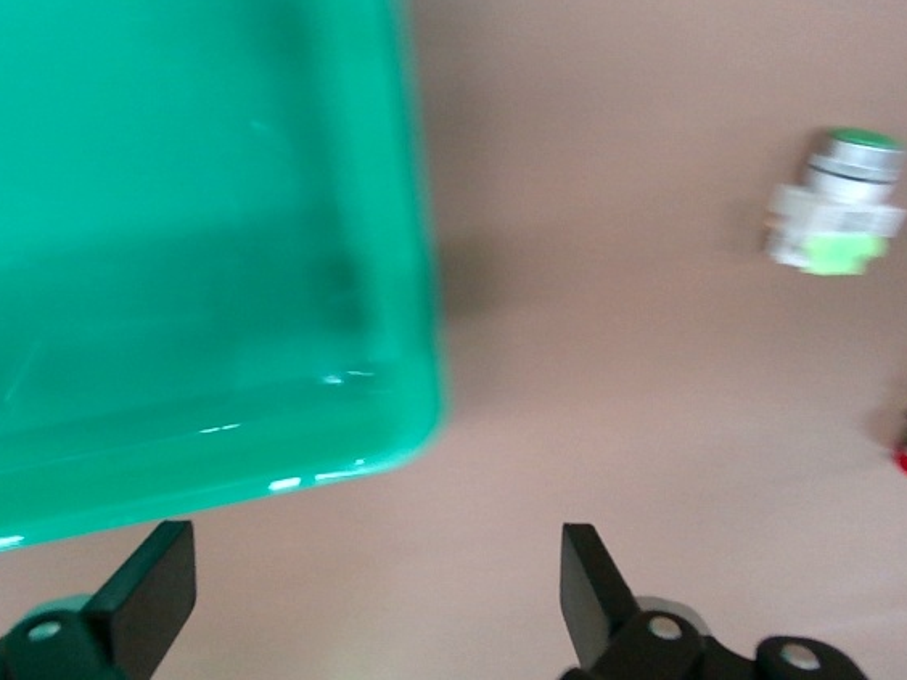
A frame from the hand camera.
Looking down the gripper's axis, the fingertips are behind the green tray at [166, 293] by 0.11 metres.
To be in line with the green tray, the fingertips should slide 0.10 metres left.
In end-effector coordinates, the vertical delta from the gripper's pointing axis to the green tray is 0.06 metres up.
